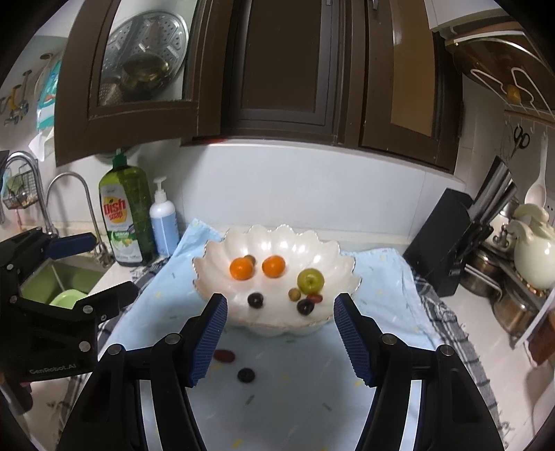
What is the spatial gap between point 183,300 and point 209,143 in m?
0.321

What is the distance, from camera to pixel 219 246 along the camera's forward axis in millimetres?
414

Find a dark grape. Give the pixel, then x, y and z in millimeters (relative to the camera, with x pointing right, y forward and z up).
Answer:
(245, 375), at (-44, 231, -174)

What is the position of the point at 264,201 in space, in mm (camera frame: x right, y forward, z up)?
(-35, 468, 82)

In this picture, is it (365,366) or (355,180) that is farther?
(355,180)

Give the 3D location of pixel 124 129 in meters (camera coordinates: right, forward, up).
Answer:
(-0.244, 0.235, 0.170)

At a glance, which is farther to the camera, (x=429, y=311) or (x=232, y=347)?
(x=429, y=311)

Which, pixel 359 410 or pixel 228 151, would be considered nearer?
pixel 359 410

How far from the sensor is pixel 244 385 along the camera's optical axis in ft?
0.734

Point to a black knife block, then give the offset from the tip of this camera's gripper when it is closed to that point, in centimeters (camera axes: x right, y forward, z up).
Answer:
[447,239], offset (34.6, 21.5, 3.4)

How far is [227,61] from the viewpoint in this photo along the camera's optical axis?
420 mm

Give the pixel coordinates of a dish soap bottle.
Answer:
(127, 215)

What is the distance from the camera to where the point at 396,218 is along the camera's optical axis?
498 mm

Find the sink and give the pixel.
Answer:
(62, 281)

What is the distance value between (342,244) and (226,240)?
27.5 centimetres

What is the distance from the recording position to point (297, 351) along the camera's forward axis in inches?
10.95

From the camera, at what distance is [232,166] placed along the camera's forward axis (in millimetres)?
427

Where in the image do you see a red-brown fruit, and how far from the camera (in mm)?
[224,356], 252 mm

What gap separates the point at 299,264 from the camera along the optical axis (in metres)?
0.447

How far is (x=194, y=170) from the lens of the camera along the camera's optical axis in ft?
1.396

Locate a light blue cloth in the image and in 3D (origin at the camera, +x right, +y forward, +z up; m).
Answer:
[295,392], at (0.019, 0.220, -0.194)

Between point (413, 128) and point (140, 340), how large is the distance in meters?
0.763

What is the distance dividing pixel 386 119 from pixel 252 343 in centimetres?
57.1
